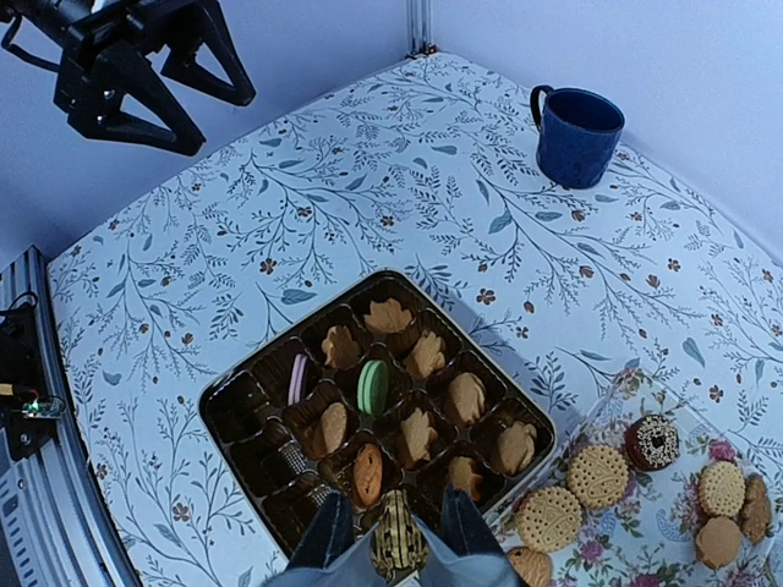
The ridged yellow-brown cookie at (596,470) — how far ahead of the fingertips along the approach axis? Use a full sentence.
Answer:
The axial distance from the jaws to the ridged yellow-brown cookie at (596,470) is 4.5 inches.
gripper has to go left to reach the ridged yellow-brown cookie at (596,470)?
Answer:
No.
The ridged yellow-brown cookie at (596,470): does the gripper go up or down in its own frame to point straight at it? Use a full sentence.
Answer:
In gripper coordinates, pointing straight at the ridged yellow-brown cookie at (596,470) requires the gripper to move down.
